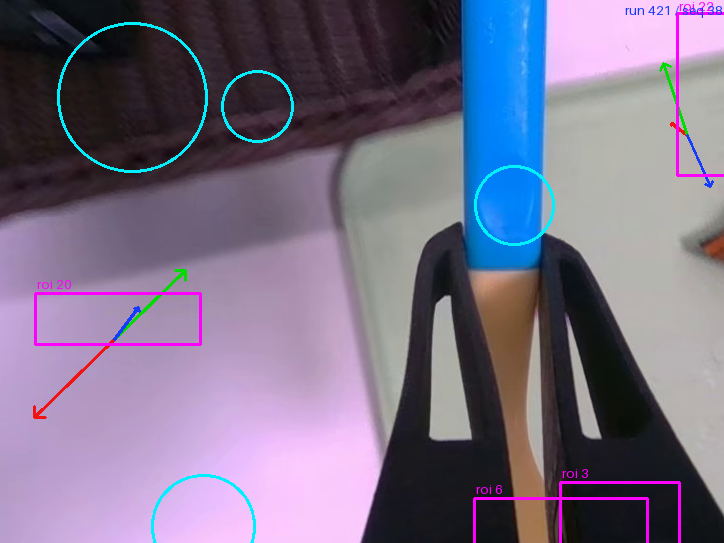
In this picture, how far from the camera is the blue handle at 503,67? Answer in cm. 9.7 cm.
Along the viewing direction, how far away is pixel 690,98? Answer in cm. 28.2 cm.
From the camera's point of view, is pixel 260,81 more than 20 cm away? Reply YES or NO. YES.
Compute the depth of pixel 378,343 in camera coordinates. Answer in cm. 29.8 cm.
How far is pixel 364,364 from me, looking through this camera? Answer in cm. 30.0 cm.
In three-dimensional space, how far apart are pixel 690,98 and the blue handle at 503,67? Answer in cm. 23.7 cm.
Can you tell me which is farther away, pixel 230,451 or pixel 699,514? Pixel 230,451.
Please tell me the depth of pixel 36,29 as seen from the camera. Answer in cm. 29.2 cm.
